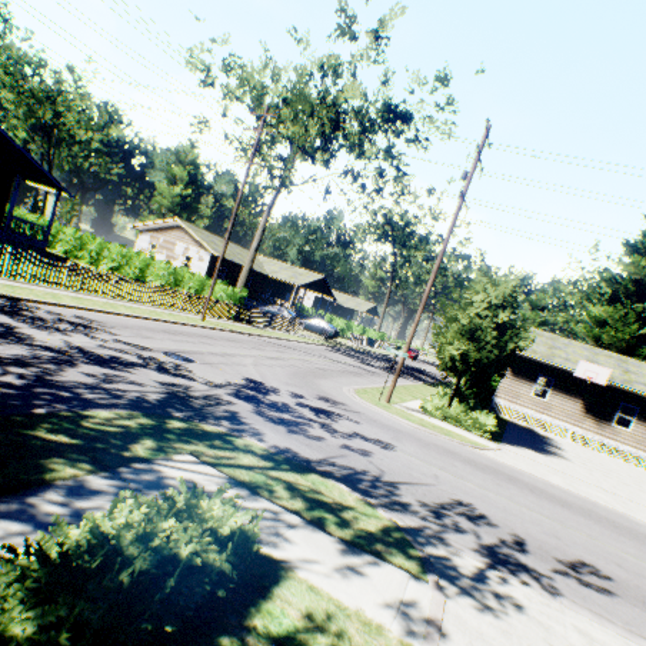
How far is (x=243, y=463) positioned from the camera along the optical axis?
7.68 m

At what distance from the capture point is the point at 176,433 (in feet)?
26.3

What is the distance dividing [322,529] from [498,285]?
14954 mm

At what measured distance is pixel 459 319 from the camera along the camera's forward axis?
1933 centimetres

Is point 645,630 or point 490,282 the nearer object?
point 645,630

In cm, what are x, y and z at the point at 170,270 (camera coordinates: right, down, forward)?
(-1127, -367, 3458)

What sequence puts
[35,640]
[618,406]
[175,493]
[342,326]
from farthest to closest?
[342,326], [618,406], [175,493], [35,640]

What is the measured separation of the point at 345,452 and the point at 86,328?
9.42 meters

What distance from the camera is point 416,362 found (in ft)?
211

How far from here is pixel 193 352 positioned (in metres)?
16.6

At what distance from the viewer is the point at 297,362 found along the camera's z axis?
76.3 ft

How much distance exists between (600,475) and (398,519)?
17314mm

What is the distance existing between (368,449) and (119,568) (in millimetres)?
8571

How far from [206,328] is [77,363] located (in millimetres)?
13740

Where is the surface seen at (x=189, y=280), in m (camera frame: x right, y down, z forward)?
(-9.57, -2.83, 33.38)

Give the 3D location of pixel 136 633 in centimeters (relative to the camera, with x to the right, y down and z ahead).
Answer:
(-150, 251, 344)

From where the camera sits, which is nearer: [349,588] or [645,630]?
[349,588]

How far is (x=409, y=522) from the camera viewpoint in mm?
7717

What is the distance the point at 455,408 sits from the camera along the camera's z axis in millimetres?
19437

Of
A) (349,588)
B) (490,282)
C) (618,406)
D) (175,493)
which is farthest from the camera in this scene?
(618,406)

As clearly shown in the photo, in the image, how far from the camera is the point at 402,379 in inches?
1298

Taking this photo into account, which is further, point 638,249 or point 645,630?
point 638,249

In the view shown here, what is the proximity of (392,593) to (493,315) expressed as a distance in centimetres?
1641
